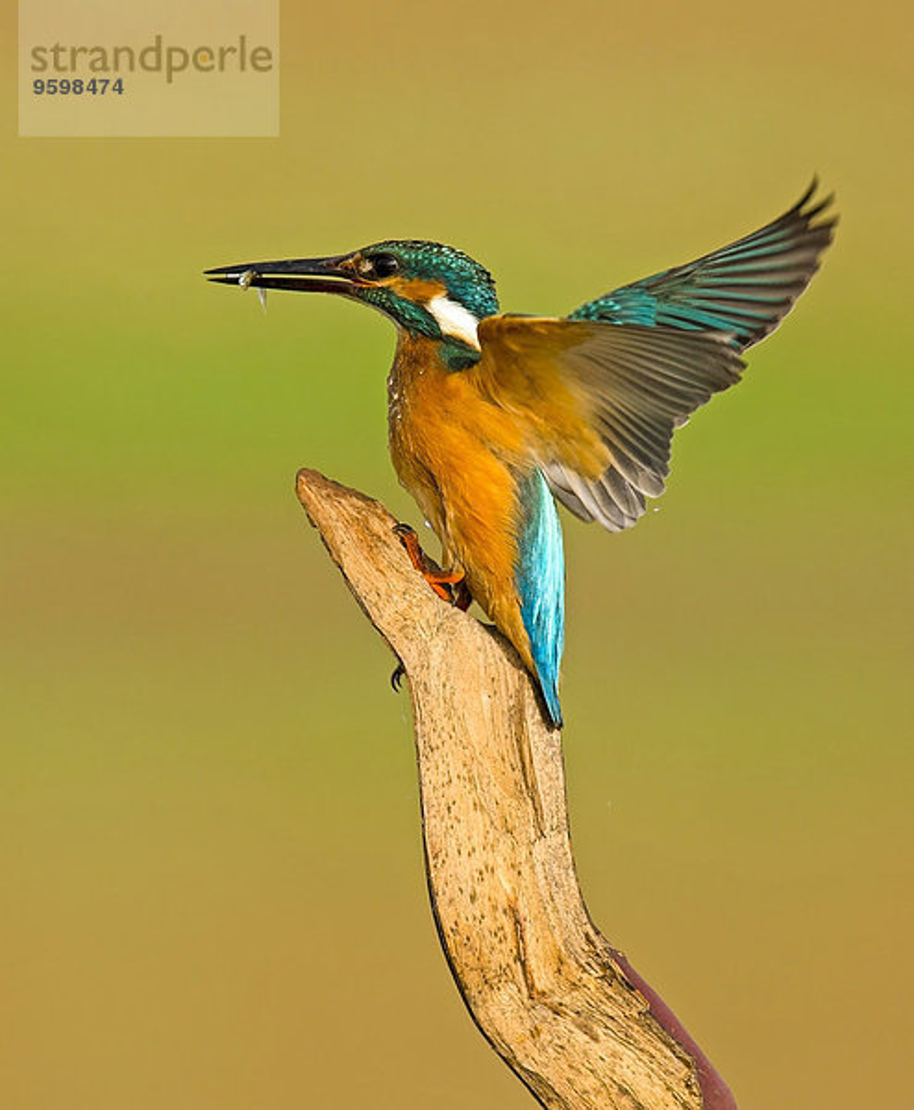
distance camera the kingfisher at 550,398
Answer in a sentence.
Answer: The z-distance from the camera to the kingfisher at 550,398 is 54.0 cm.
